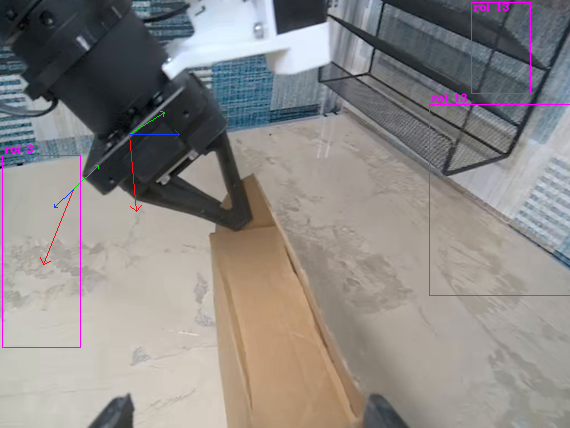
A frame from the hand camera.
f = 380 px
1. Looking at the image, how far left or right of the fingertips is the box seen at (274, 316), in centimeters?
1.6cm to the right.
